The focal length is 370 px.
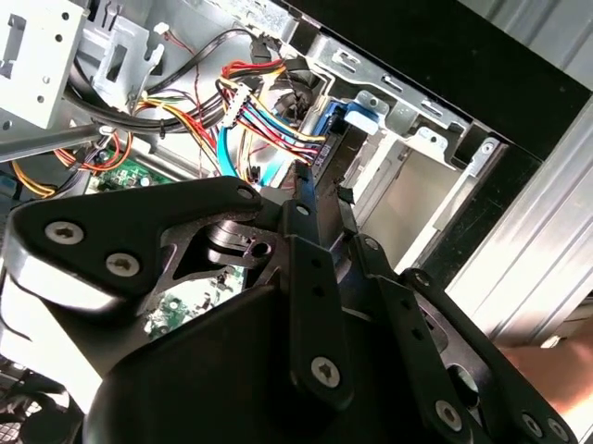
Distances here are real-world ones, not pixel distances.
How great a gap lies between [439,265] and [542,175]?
241 millimetres

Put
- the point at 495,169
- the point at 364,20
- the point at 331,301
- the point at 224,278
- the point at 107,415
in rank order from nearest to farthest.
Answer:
the point at 107,415, the point at 331,301, the point at 364,20, the point at 495,169, the point at 224,278

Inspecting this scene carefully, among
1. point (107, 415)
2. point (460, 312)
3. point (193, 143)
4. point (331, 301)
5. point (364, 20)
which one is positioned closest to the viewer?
point (107, 415)

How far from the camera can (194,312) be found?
38.3 cm

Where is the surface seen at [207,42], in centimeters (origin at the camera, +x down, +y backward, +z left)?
(-15.1, -30.9, 7.5)

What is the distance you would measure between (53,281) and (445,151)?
175 millimetres

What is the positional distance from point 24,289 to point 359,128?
0.514 feet

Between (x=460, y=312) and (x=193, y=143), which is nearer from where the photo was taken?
(x=460, y=312)

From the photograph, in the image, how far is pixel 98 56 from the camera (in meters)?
0.308

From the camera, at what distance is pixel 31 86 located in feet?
0.565

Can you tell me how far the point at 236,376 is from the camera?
0.064 m

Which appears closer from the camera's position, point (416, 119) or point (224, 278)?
point (416, 119)

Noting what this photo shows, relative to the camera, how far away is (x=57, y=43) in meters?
0.166

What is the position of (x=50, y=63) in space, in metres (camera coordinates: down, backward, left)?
(-0.073, -0.169, 0.114)

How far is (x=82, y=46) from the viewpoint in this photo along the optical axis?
305mm

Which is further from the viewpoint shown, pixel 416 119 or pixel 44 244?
pixel 416 119

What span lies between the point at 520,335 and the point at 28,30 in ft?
1.624

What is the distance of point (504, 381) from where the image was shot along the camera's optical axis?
90 mm

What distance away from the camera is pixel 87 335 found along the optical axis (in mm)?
65

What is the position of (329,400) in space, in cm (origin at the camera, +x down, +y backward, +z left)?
(2.9, -6.0, -0.6)

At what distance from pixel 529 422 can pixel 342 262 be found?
2.54 inches

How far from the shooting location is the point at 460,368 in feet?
0.336

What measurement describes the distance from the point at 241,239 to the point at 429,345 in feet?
0.189
